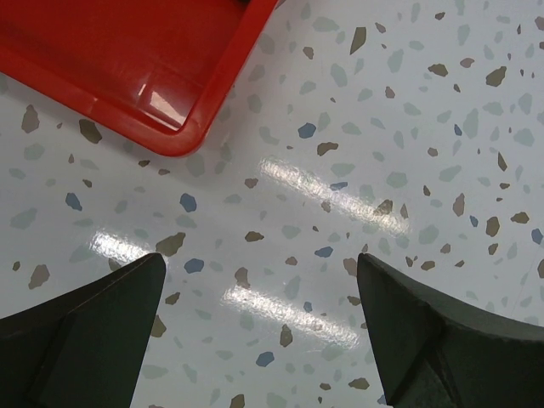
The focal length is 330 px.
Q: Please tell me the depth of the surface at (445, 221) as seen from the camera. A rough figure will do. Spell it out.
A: thirty centimetres
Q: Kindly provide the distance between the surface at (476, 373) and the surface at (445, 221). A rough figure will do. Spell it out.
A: twenty-seven centimetres
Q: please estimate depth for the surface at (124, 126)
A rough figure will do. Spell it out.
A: eighteen centimetres
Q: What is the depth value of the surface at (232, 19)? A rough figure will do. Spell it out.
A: twenty-six centimetres
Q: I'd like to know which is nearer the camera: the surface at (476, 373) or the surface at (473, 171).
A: the surface at (476, 373)
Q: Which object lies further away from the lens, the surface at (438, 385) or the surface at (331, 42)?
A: the surface at (331, 42)
